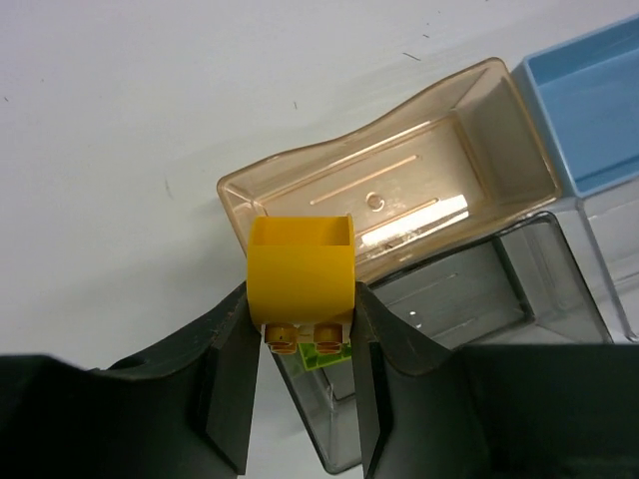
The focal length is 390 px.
The tan container at (419, 159) doesn't move. Which way, right or left, does the green lego at (316, 362) need to travel in the image to reach it?
A: left B: right
Answer:
B
The yellow lego at (302, 273) is the target. Does the tan container at (419, 159) need to go farther from the camera or closer to it to reach it? Select one.
A: farther B: closer
Answer:
B
In the image, does the green lego at (316, 362) appear up or down from the tan container at (419, 159)?
A: down B: up
Answer:
A
Judging by depth from the camera, is the yellow lego at (302, 273) farther or closer than the green lego at (316, 362)?
A: closer B: farther
Answer:
A
